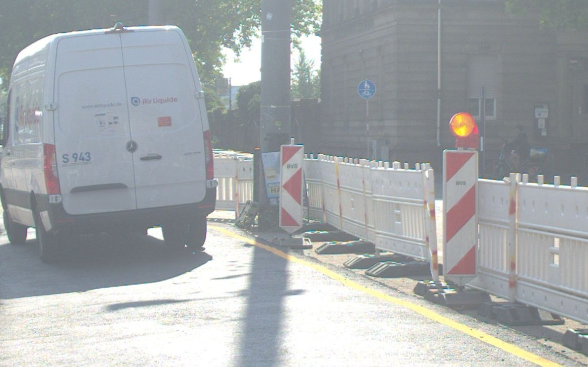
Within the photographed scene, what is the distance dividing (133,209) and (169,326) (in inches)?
246

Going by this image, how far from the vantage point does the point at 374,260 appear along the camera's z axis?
1812 cm

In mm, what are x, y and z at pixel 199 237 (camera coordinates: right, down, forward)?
(-1103, 630, 20045)

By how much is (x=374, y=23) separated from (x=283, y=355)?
166 ft

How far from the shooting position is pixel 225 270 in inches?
686

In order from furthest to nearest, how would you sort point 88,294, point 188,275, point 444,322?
point 188,275 > point 88,294 > point 444,322

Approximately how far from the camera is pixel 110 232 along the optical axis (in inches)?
782

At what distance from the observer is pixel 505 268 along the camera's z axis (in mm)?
13732

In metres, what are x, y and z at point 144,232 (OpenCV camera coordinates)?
(-1.75, 0.57, 19.95)

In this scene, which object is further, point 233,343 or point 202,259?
point 202,259

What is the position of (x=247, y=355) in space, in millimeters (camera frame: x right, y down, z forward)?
(-286, 1057, 10520)

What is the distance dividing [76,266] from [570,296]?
8829 millimetres

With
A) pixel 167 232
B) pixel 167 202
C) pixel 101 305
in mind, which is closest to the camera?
pixel 101 305

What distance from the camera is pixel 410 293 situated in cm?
1435

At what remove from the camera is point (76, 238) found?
64.0 ft

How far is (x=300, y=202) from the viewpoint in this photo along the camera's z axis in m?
21.5

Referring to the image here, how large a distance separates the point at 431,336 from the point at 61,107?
831cm

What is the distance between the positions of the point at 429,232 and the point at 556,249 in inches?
204

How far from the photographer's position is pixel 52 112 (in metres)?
19.3

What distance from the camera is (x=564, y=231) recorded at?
12.3 m

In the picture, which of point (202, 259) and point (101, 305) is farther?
point (202, 259)

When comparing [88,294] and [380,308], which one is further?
[88,294]

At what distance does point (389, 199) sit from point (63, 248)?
3.72m
